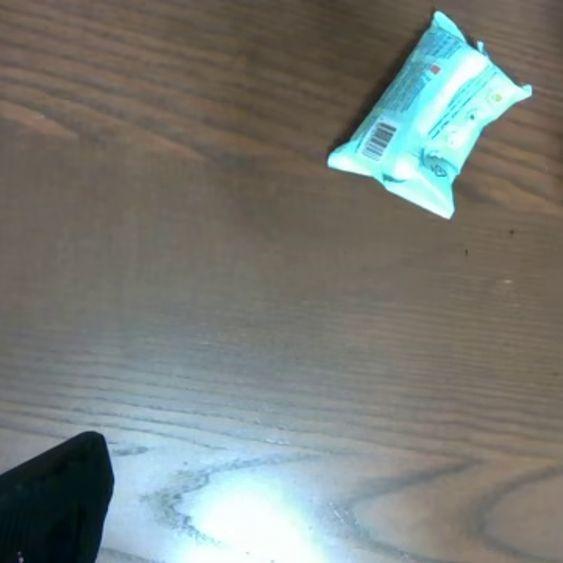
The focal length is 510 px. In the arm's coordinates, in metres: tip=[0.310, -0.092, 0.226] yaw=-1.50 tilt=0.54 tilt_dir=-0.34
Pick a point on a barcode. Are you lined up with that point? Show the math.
Barcode: pixel (385, 130)
Where the gripper would land: (261, 346)
Offset right in the image ≈ 0.070 m
Offset up in the image ≈ 0.134 m
Image right, in the arm's axes = (cos(yaw), sin(yaw)) = (cos(-1.50), sin(-1.50)) = (0.071, -0.997)
Image up, in the arm's axes = (-sin(yaw), cos(yaw)) = (0.997, 0.071)
Move = offset right × image right + offset up × image up = 0.070 × (0.071, -0.997) + 0.134 × (0.997, 0.071) = (0.139, -0.060) m
New position = tip + move = (0.310, -0.092) + (0.139, -0.060) = (0.449, -0.152) m
Length of the move = √(0.139² + (-0.060)²) = 0.151 m
Lined up (within 0.02 m)? 0.151 ≥ 0.02, so no
